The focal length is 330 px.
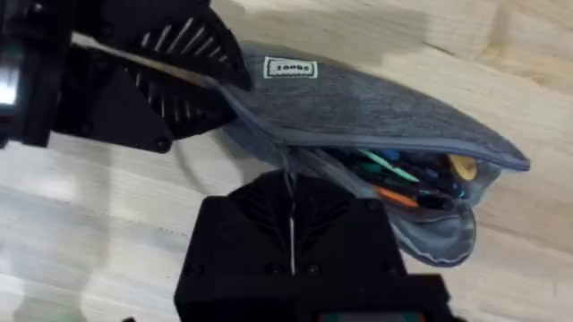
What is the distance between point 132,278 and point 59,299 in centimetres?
7.7

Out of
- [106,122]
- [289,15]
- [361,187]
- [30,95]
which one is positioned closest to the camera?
[30,95]

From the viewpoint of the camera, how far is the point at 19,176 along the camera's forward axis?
0.935ft

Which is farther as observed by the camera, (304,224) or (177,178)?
(177,178)

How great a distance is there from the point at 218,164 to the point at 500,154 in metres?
0.215

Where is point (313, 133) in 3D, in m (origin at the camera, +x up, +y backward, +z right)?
(0.014, -0.205, 0.015)

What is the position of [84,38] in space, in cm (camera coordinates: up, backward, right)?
(9.1, -25.2, -15.9)

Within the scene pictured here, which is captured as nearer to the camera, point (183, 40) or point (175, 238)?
point (183, 40)

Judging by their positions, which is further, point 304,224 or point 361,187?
point 361,187

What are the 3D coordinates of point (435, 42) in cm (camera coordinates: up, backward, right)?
(9.3, -26.7, 11.8)

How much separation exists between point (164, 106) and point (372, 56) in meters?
0.173

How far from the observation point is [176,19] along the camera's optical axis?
0.156 meters

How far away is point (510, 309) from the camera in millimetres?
348

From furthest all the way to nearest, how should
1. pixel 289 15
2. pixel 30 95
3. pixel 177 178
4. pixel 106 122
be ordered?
pixel 177 178 > pixel 289 15 > pixel 106 122 > pixel 30 95

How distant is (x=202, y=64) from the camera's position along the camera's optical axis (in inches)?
7.11

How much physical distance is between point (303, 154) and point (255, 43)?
11.1 cm

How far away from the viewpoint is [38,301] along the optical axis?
32.1cm

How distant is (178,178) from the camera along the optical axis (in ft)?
0.957

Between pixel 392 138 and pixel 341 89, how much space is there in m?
0.051

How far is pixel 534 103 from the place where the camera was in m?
0.285

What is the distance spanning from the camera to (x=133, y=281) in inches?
12.57

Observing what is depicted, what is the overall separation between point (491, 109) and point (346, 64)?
13.5 centimetres

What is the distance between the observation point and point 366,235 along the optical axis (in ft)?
0.455
